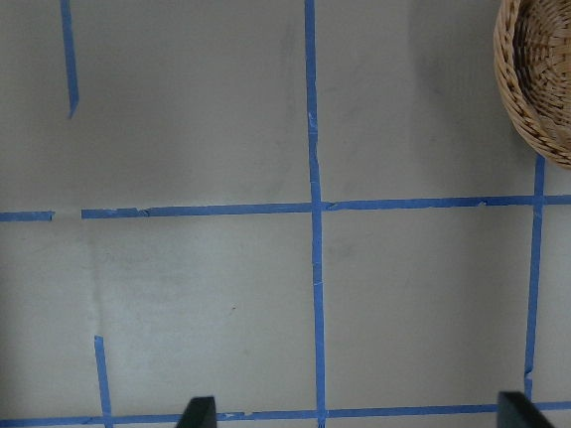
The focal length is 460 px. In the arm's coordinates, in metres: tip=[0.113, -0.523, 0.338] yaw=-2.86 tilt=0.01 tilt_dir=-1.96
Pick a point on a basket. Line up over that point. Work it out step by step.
Basket: at (563, 52)
Spot straight below the gripper: (329, 259)
Error right in the picture ≈ 0.232 m
Error up in the picture ≈ 0.206 m
Picture right, in the arm's axes = (cos(yaw), sin(yaw)) = (cos(-2.86), sin(-2.86)) = (-0.961, -0.278)
Picture up, in the arm's axes = (-sin(yaw), cos(yaw)) = (0.278, -0.961)
Move = error right × picture right + error up × picture up = 0.232 × (-0.961, -0.278) + 0.206 × (0.278, -0.961) = (-0.166, -0.262) m
New position = tip + move = (0.113, -0.523) + (-0.166, -0.262) = (-0.053, -0.785) m
Distance to move = √((-0.166)² + (-0.262)²) = 0.310 m
Lined up already (within 0.02 m)? 0.310 ≥ 0.02, so no
